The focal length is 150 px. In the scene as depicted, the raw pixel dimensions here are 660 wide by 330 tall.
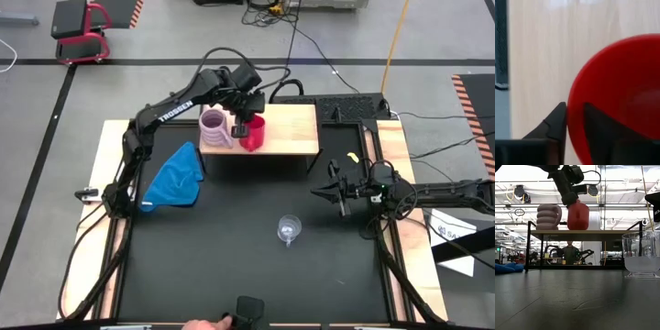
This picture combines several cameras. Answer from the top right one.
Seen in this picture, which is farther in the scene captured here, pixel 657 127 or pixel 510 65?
pixel 510 65

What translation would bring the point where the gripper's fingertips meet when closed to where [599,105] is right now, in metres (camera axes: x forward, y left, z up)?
(0.014, -0.020, 0.001)

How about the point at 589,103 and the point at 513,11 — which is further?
the point at 513,11

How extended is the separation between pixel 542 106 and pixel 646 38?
128mm

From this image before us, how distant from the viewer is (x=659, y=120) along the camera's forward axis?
134mm

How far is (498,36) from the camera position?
643 millimetres

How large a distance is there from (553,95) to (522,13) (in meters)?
0.12

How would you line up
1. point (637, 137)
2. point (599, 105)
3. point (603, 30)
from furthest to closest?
point (603, 30) > point (599, 105) > point (637, 137)

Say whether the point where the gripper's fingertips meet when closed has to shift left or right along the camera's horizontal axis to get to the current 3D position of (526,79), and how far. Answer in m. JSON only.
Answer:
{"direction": "left", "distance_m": 0.061}

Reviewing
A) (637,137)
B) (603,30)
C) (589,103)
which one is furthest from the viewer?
(603,30)

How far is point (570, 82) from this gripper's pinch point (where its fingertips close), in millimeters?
65

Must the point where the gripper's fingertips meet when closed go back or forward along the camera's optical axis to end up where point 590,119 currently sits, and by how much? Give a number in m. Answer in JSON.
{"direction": "back", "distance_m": 0.026}

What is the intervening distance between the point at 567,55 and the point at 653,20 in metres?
0.10

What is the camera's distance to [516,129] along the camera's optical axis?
0.575 feet

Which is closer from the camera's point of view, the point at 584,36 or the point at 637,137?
the point at 637,137

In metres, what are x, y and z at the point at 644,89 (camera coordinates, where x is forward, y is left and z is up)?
(0.135, -0.057, -0.007)

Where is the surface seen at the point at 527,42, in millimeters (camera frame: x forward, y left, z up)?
(184, 64, 51)

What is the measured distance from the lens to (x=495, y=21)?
650mm

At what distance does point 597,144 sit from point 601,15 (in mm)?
146

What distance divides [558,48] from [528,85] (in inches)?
2.32

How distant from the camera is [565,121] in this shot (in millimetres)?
78

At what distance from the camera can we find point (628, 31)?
167 mm

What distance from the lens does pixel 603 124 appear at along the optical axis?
0.07m

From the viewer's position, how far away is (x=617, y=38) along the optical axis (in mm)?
168

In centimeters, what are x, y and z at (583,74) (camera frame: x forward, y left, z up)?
(9.8, -0.4, 0.5)

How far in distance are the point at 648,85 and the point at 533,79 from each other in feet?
0.40

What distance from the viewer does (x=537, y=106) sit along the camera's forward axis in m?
0.17
